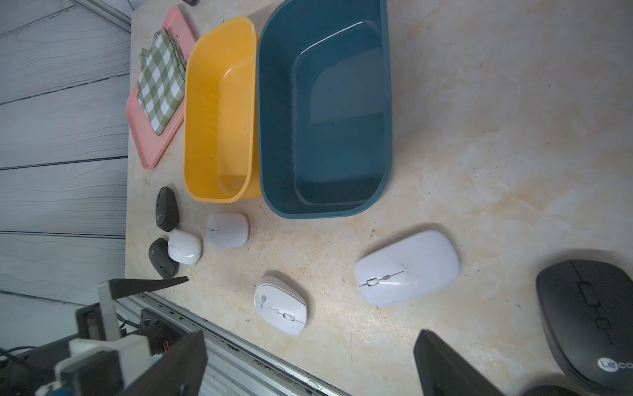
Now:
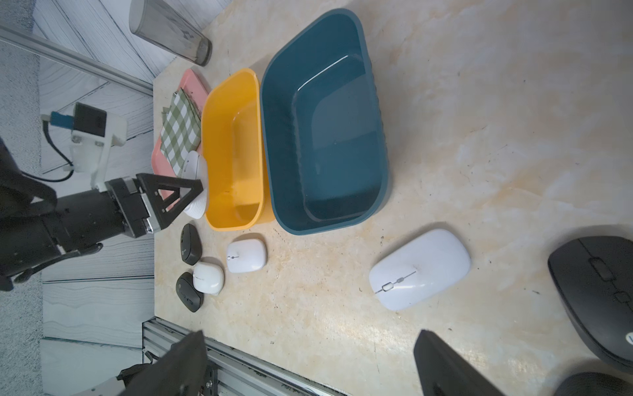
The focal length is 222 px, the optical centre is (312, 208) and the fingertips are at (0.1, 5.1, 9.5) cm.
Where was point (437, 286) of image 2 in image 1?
[422, 287]
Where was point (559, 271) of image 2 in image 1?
[546, 289]
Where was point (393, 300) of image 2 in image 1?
[376, 296]
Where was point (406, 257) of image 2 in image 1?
[395, 255]
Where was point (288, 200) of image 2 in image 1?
[278, 177]
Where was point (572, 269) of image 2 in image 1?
[559, 289]
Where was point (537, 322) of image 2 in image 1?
[513, 334]
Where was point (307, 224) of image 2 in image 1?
[297, 207]
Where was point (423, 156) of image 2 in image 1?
[428, 151]
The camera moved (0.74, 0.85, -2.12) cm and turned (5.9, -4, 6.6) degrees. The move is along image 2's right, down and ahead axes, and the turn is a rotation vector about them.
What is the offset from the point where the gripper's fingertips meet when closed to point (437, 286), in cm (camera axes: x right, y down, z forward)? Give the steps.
Same point in image 1: (422, 287)
Lens distortion: small
Without the rotation = (422, 287) rotated by (-5.9, 4, -6.6) degrees = (458, 302)
Disparity in x = 458 − 437 = 21 px
Pixels from centre = 458 − 312 = 146 px
Depth = (focal length × move right − pixels from centre × move ahead) ÷ disparity = (222 × 0.74 − 146 × (-2.12)) ÷ 21 = (164.28 − (-309.52)) ÷ 21 = 473.8 ÷ 21 = 22.6 cm
Right of the camera ≈ 12.7 cm
Down from the camera ≈ 7.4 cm
From the fingertips = (right, down, depth) − fingertips = (12.7, 7.4, 22.6) − (0.1, 5.1, 9.5) = (12.6, 2.3, 13.1) cm
Would the fingertips close on that exact spot? no
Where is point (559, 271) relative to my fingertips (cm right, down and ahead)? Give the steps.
Same point in image 1: (546, 289)
Lens distortion: small
Without the rotation = (546, 289) rotated by (-5.9, 4, -6.6) degrees = (603, 292)
Disparity in x = 603 − 559 = 44 px
Pixels from centre = 603 − 312 = 291 px
Depth = (focal length × move right − pixels from centre × move ahead) ÷ disparity = (222 × 0.74 − 291 × (-2.12)) ÷ 44 = (164.28 − (-616.92)) ÷ 44 = 781.2 ÷ 44 = 17.8 cm
Right of the camera ≈ 19.9 cm
Down from the camera ≈ 4.7 cm
From the fingertips = (right, down, depth) − fingertips = (19.9, 4.7, 17.8) − (0.1, 5.1, 9.5) = (19.8, -0.4, 8.3) cm
Would the fingertips close on that exact spot? no
